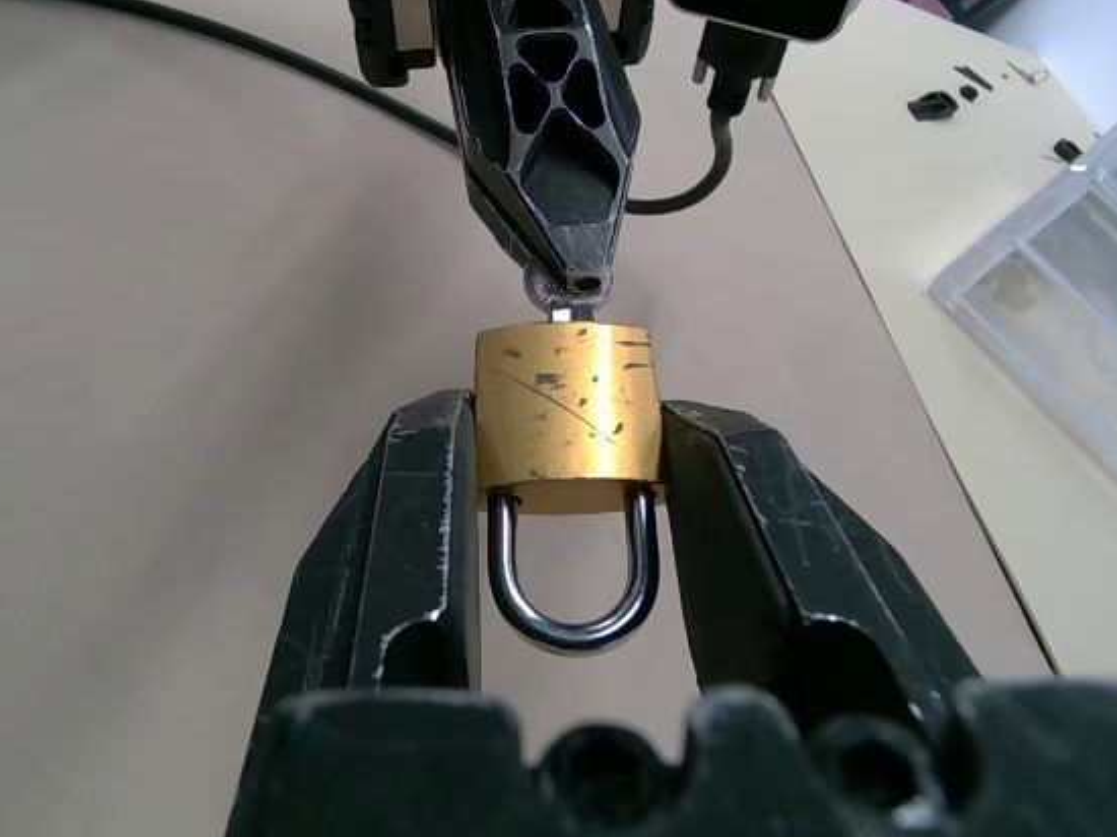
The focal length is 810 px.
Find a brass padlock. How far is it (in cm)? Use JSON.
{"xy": [569, 411], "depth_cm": 10.1}
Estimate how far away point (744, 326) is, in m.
0.312
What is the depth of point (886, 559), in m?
0.068
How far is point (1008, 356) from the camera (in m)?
0.367
